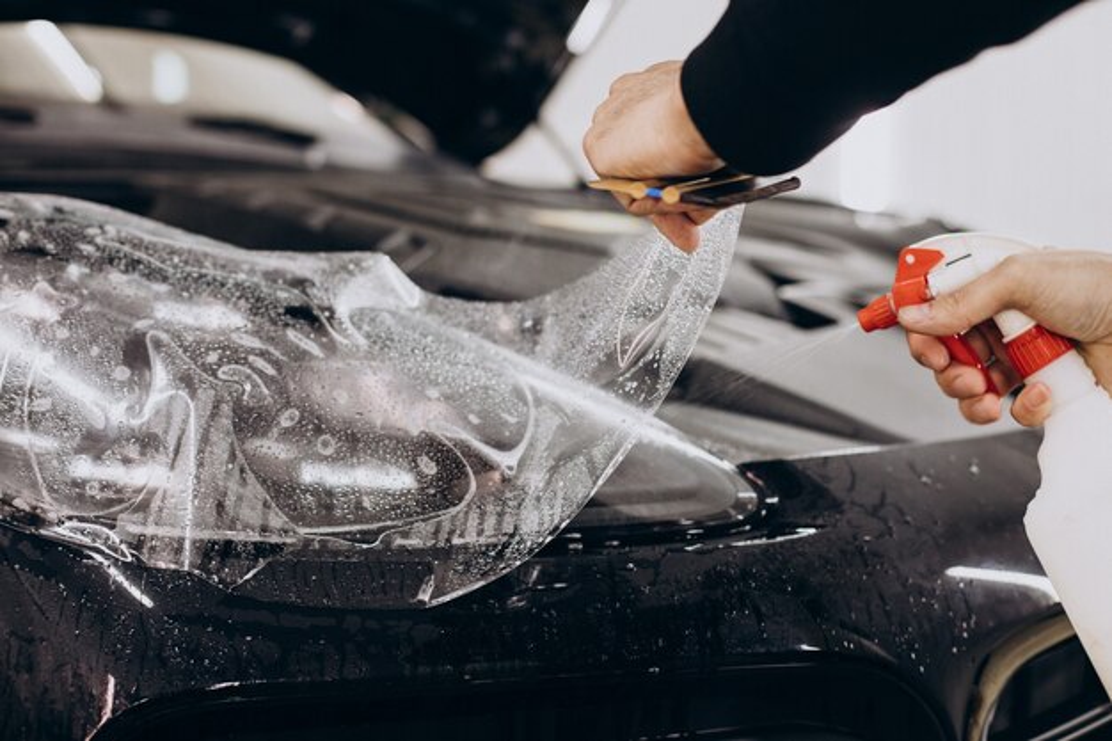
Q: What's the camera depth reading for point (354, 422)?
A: approximately 96.7 cm
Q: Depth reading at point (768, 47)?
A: approximately 83.9 cm
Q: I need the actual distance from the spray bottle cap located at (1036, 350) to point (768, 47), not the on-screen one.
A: approximately 21.1 cm
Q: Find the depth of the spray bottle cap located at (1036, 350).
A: approximately 87.7 cm
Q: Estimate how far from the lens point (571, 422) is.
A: approximately 97.6 cm
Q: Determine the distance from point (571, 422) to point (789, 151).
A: approximately 20.9 cm
